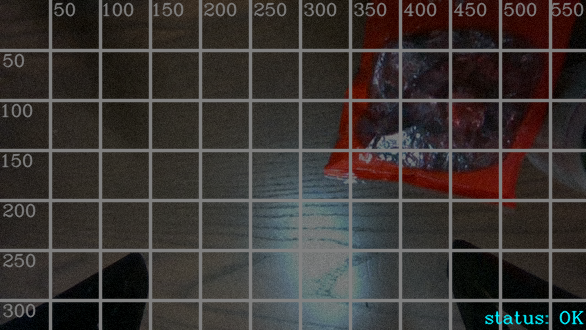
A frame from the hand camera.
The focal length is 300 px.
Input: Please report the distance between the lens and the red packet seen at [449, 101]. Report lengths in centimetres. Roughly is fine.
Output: 15cm, roughly.
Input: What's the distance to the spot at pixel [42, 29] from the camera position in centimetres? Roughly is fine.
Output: 25cm from the camera.
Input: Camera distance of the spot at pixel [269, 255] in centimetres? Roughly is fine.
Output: Depth: 24cm.
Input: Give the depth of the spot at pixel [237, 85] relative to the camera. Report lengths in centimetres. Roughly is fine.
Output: 21cm.
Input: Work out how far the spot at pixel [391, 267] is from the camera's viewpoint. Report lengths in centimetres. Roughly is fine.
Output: 22cm or so.
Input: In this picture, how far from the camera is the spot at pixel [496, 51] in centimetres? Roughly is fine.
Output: Roughly 14cm.
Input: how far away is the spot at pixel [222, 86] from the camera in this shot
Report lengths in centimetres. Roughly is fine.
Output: The camera is 22cm from the spot at pixel [222, 86].
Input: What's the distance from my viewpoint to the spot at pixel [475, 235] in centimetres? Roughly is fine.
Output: Depth: 19cm.
